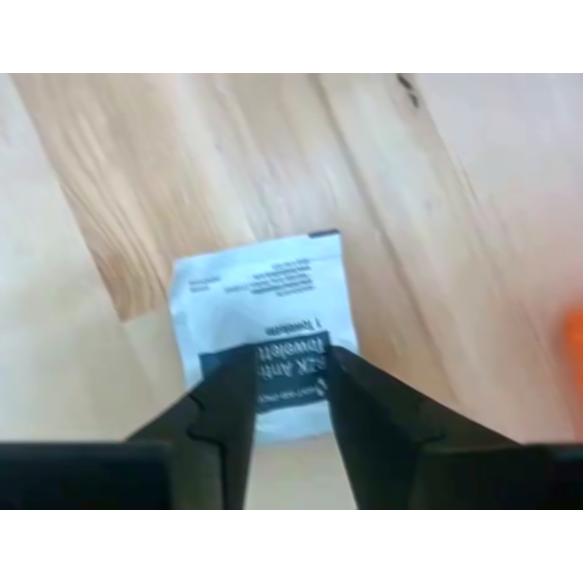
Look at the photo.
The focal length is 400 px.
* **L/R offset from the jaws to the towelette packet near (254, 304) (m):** 0.010 left
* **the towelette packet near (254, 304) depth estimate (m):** 0.097
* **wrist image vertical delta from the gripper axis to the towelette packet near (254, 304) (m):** 0.019 up
